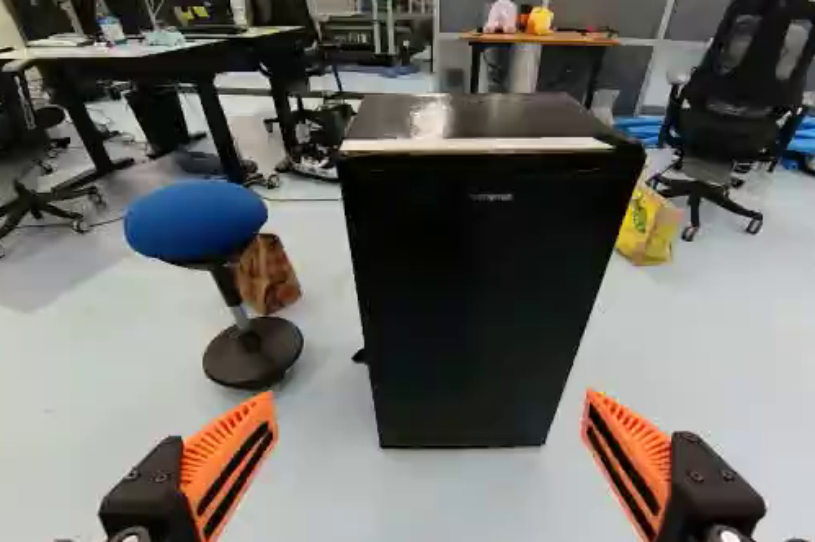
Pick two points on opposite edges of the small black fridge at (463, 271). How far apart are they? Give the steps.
Real size ≈ 44.8 cm
Edges: (353, 271), (605, 271)
Apparent size = 605 - 353 = 252 px
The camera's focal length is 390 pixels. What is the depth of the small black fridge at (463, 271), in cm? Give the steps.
Depth = focal length · real size / apparent size = 390 · 44.8 / 252 = 69.3 cm
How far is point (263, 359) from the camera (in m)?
1.21
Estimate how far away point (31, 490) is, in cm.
96.5
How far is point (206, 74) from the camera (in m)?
1.79
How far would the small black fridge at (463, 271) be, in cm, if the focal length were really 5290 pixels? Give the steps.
Depth = focal length · real size / apparent size = 5290 · 44.8 / 252 = 940.4 cm
